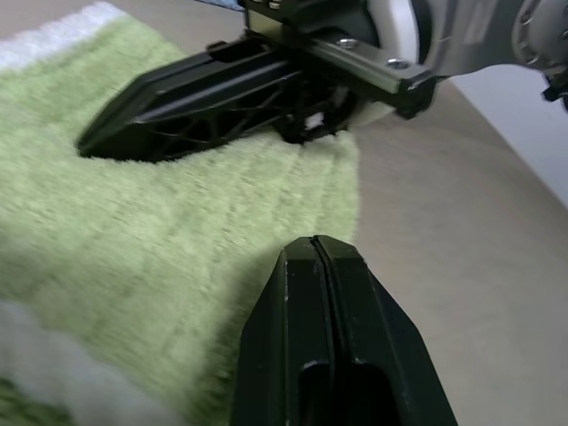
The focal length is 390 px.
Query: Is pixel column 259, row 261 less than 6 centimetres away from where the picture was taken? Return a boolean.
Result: False
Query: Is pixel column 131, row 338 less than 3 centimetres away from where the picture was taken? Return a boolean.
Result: False
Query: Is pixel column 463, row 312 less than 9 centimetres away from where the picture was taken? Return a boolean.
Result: False
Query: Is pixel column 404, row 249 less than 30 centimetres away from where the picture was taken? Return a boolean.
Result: True
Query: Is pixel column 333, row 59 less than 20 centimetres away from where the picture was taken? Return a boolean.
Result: True
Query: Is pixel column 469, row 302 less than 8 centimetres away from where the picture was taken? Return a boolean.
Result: False
